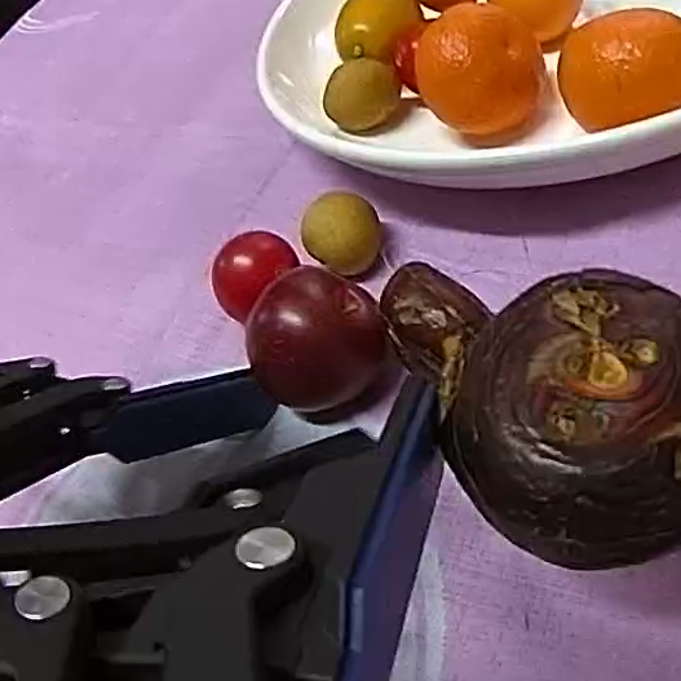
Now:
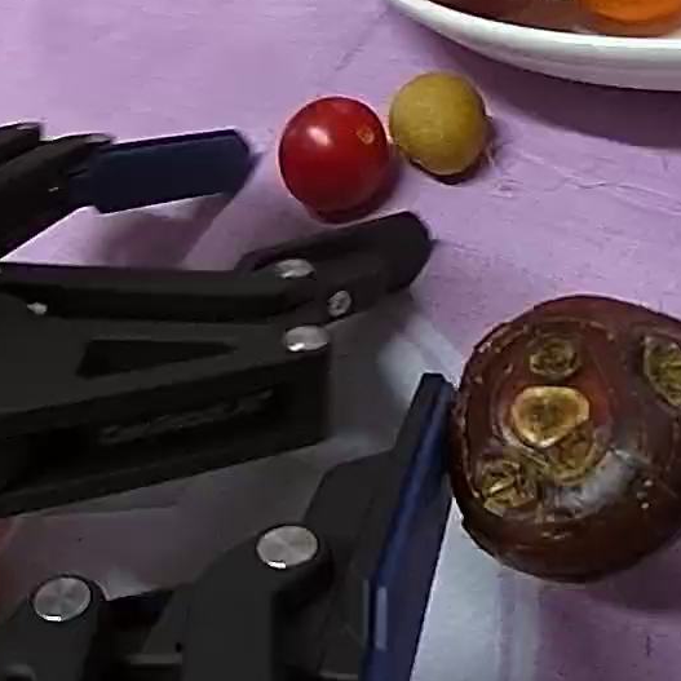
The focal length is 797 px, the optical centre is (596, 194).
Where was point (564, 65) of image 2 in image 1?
[437, 176]
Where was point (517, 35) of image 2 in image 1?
[398, 156]
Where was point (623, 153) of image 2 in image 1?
[491, 242]
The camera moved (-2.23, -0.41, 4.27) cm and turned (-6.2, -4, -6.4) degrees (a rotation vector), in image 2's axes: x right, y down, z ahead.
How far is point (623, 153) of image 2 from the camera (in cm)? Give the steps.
In image 1: (491, 242)
Lens distortion: small
With the camera's turn undone = (491, 242) rotated by (6.2, 4, 6.4) degrees = (547, 147)
Disparity in x = 547 − 623 = -76 px
Pixels from centre = 547 − 596 = -49 px
Depth = (focal length × move right − pixels from centre × move ahead) / disparity = (797 × (-2.23) − (-49) × 4.27) / (-76) = (-1777.31 − (-209.23)) / (-76) = -1568.08 / (-76) = 20.6 cm
